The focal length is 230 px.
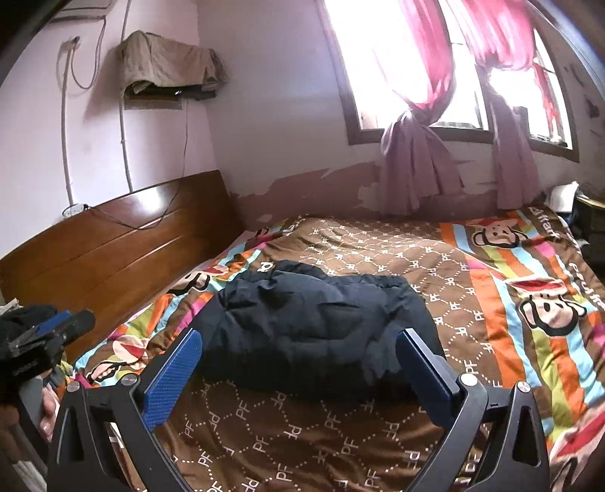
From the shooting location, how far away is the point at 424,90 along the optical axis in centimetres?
84.7

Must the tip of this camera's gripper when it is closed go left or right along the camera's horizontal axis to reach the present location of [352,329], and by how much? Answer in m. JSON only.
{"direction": "right", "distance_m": 0.092}

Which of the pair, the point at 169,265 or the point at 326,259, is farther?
the point at 169,265

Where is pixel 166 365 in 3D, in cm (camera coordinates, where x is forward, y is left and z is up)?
(7.7, 5.4, -4.1)

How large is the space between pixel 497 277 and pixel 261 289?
653 millimetres

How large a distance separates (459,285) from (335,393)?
17.41 inches

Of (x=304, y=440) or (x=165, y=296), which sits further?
(x=165, y=296)

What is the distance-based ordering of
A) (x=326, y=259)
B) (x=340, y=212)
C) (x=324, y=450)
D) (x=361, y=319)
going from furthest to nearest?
(x=340, y=212)
(x=326, y=259)
(x=361, y=319)
(x=324, y=450)

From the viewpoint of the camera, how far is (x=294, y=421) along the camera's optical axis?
327mm

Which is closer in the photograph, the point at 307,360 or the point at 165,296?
the point at 307,360

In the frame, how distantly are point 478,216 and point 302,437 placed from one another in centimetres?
138.5

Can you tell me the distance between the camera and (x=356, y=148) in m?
1.16

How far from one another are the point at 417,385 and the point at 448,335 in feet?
1.36

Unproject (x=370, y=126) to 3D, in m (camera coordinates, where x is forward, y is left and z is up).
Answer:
(1.103, -0.409, 0.777)

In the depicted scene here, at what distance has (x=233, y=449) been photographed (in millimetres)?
301

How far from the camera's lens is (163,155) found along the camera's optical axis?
104.2 centimetres

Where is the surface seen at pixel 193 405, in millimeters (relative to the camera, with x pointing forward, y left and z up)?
(375, 213, -289)

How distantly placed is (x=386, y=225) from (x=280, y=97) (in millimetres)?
986

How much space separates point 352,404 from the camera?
0.35 metres

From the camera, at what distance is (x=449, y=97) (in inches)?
31.38

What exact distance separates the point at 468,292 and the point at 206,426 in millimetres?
675

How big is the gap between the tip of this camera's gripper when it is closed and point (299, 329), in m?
0.26

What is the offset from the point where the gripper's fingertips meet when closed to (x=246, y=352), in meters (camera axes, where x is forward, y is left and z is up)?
(0.247, 0.090, -0.116)

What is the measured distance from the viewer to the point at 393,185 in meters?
1.11

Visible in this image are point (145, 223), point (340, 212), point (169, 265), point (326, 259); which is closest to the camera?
point (326, 259)

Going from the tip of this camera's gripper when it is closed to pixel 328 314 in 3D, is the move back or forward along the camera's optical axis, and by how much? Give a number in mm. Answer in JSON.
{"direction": "forward", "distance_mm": 268}

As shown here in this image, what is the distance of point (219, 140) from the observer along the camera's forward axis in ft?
4.54
